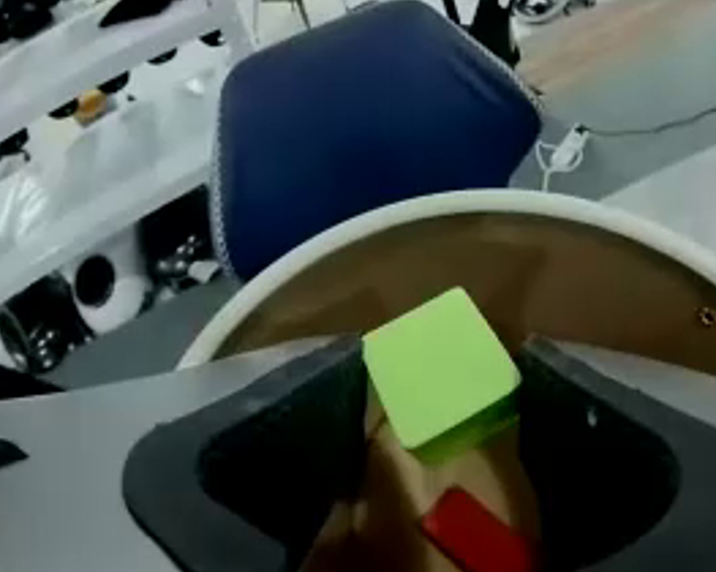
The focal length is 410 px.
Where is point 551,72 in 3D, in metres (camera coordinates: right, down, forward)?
(0.888, -0.955, 1.580)

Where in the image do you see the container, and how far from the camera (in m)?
(695, 279), 0.101 m

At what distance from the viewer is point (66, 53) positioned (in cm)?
84.8

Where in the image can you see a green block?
[442, 371]

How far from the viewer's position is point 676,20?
58.84 inches

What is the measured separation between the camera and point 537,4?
2.051 m

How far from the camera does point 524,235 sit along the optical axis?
5.16 inches

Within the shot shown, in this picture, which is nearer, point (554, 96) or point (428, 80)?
point (428, 80)

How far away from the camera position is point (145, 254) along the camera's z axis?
1.395 m

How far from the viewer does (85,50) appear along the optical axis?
0.814 metres

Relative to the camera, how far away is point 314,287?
0.460 feet

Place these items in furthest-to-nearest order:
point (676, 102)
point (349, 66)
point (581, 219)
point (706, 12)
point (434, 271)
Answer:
point (706, 12) → point (676, 102) → point (349, 66) → point (434, 271) → point (581, 219)

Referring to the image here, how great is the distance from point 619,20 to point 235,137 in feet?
7.809

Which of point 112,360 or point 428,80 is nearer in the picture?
point 428,80

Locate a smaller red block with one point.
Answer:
[477, 546]

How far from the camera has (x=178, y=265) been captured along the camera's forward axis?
1.352m

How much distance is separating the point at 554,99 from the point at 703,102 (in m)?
0.622

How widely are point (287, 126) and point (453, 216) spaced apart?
38.3 centimetres

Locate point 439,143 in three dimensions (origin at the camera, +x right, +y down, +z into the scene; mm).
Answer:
(104, -183, 507)

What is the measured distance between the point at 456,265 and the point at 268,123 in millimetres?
381
